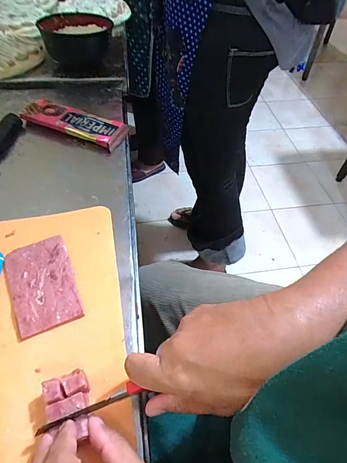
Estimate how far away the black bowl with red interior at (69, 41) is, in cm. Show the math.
Opposite edges: (36, 25), (113, 25)
Real span ≈ 15.6 cm
Span in pixels = 113 - 36 = 77 px
Focal length ≈ 320 px
Distance = focal length · real span / span in pixels = 320 · 15.6 / 77 = 64.8 cm
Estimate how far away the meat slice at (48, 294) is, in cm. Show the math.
Opposite edges: (31, 244), (52, 328)
Real span ≈ 9.3 cm
Span in pixels = √((52 - 31)² + (328 - 244)²) = 87 px
Distance = focal length · real span / span in pixels = 320 · 9.3 / 87 = 34.2 cm
